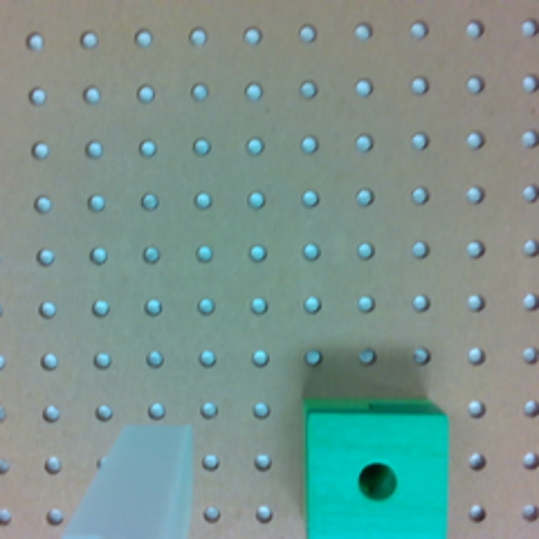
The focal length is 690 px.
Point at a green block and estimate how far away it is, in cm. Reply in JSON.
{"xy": [376, 454], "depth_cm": 29.6}
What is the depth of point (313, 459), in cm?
29.7
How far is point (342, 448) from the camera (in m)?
0.297
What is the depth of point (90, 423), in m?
0.331
